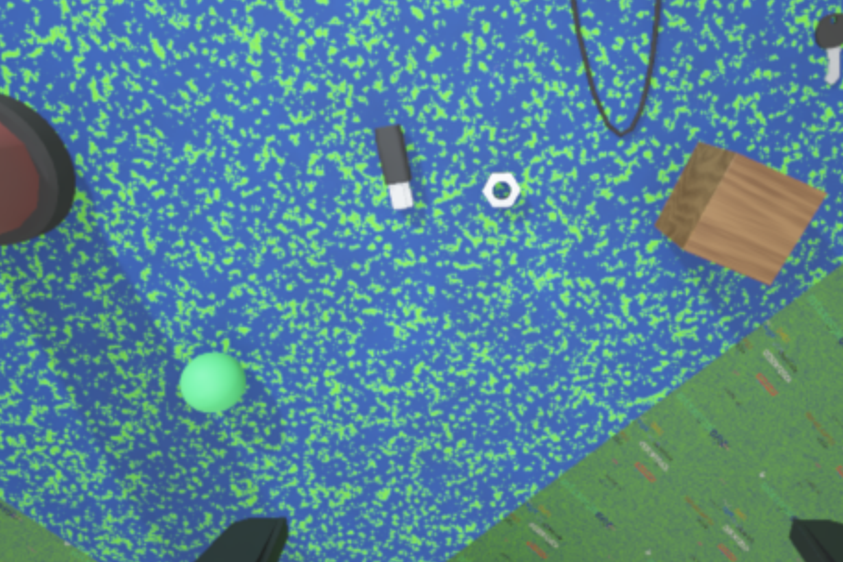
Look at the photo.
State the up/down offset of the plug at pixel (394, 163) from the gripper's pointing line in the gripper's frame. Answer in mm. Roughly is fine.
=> up 20 millimetres
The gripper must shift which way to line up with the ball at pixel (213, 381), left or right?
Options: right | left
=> left
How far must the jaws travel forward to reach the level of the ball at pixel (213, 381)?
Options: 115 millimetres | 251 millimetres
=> 251 millimetres
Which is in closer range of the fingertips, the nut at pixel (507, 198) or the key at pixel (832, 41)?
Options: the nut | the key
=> the nut
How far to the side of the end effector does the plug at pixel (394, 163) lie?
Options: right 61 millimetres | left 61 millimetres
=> left 61 millimetres
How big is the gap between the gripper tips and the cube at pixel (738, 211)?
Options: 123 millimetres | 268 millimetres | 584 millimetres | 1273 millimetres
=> 268 millimetres
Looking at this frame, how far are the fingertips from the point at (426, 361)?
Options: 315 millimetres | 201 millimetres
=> 315 millimetres
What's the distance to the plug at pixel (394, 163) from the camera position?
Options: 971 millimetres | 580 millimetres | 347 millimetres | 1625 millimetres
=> 347 millimetres
